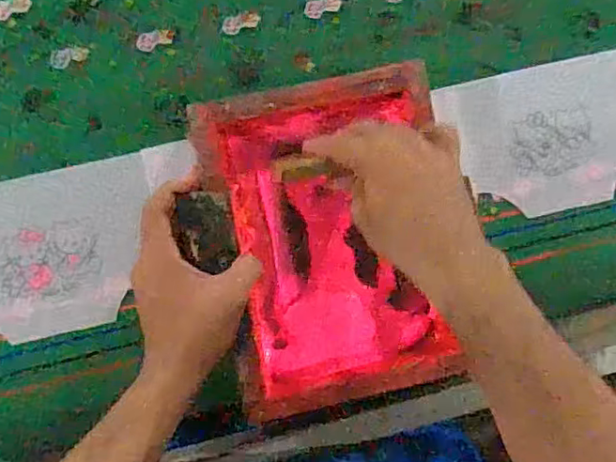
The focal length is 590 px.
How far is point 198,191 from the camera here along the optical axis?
1.547 ft

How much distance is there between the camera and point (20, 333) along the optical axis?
523 millimetres

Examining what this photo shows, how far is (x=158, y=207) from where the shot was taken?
458 millimetres

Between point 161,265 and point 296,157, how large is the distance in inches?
6.28

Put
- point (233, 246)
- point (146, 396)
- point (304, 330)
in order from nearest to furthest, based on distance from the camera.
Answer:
point (146, 396) → point (233, 246) → point (304, 330)

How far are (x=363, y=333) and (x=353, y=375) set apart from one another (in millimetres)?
39

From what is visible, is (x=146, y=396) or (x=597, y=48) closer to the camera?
(x=146, y=396)

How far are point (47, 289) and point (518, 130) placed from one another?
465 millimetres

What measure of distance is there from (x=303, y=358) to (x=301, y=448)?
0.255ft

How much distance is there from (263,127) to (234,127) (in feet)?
0.09

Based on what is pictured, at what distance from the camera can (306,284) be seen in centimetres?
54.0

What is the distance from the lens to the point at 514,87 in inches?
22.65

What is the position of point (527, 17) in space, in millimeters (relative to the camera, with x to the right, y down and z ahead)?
(217, -211, 575)

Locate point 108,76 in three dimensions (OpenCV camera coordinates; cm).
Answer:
(-18.2, -14.1, 53.4)

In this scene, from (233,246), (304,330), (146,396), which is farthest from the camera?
(304,330)

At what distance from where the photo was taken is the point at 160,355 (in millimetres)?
433

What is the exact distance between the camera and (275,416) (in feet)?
1.64

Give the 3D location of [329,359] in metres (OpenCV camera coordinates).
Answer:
(0.019, 0.116, 0.534)

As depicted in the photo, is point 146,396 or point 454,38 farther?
point 454,38

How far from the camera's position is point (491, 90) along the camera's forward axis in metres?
0.57

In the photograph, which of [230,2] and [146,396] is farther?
[230,2]

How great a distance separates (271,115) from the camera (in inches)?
20.39

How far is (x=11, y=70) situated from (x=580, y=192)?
540 millimetres
